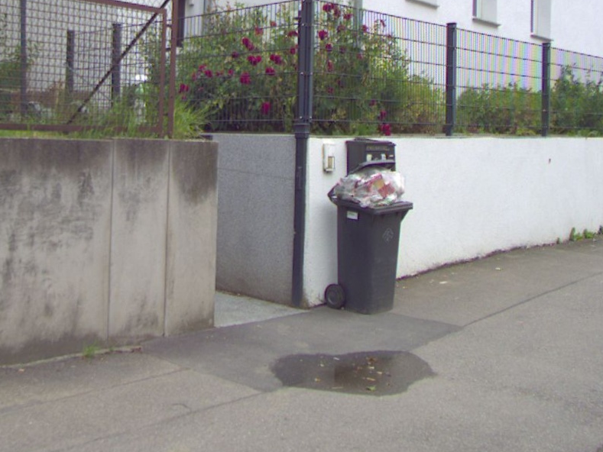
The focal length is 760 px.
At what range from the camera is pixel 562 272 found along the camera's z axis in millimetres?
8166

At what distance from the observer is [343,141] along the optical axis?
671 centimetres

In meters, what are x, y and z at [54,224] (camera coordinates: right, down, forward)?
(-1.45, 0.01, 4.33)

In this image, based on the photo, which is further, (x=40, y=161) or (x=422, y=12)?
(x=422, y=12)

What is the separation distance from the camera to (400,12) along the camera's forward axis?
9670 millimetres

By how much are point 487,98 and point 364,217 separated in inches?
219

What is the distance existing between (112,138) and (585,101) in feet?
32.9

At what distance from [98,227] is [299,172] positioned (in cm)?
224

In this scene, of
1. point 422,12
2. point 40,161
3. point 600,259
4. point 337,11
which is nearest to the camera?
point 40,161

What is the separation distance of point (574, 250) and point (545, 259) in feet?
3.08

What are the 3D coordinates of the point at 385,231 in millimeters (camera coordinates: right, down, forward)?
(625, 31, 6268)

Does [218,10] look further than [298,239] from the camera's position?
Yes

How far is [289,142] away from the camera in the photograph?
6472 millimetres

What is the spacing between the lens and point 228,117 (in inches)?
322

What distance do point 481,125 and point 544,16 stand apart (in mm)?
4557

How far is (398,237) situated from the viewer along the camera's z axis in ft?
20.8

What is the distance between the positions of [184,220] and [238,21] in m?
3.63

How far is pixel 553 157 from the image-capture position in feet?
33.4

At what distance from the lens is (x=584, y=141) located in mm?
11057

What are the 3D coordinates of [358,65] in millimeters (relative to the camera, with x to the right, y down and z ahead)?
(520, -1454, 7296)

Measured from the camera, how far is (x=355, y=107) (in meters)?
7.55

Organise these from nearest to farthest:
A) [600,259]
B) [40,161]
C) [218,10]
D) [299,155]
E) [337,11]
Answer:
1. [40,161]
2. [299,155]
3. [337,11]
4. [218,10]
5. [600,259]
